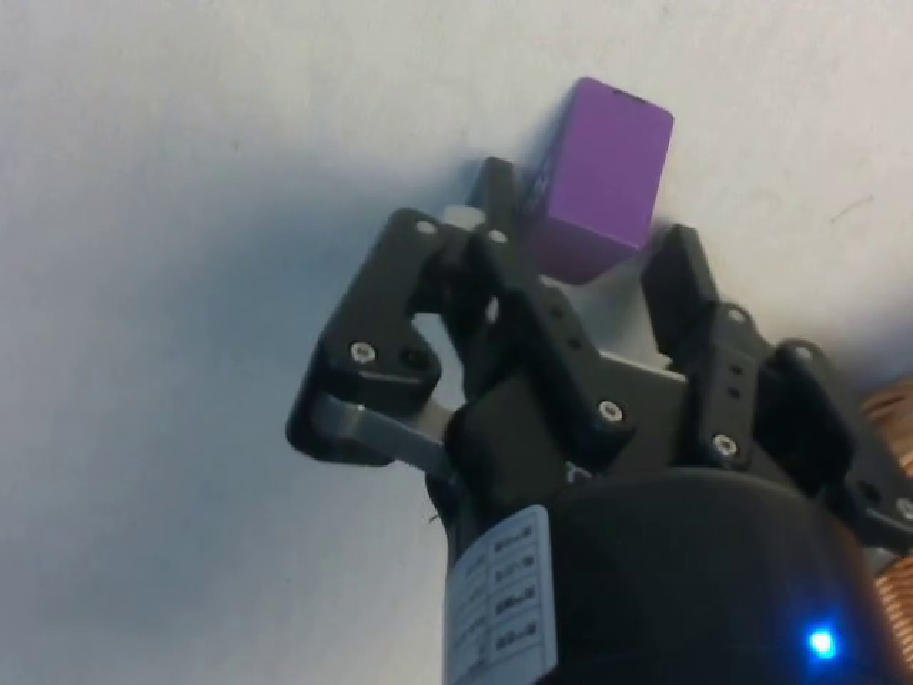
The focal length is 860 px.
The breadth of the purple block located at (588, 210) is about 1.3 inches.
